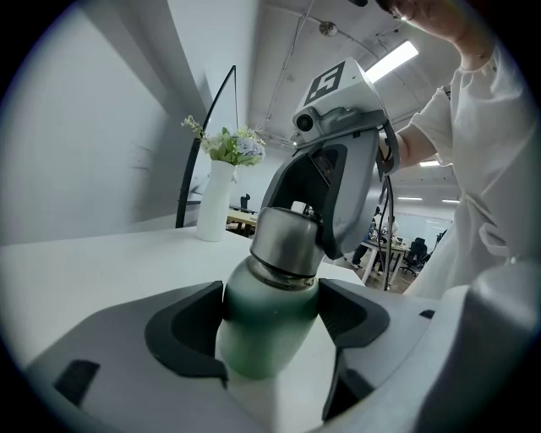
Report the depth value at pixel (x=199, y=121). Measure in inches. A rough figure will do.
about 34 inches
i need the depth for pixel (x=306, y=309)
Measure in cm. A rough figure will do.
about 8 centimeters
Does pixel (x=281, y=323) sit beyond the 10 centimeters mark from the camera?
no
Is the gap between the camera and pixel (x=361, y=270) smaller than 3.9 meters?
yes
